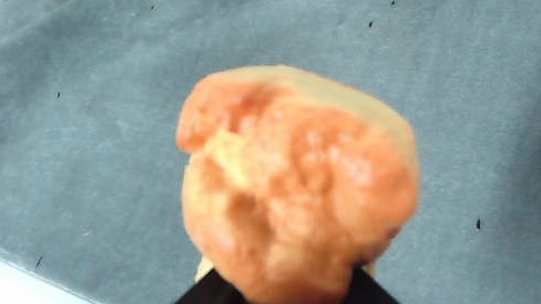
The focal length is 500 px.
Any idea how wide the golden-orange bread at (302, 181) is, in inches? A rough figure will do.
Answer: 2 in
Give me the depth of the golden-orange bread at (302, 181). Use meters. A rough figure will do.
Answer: 0.09 m
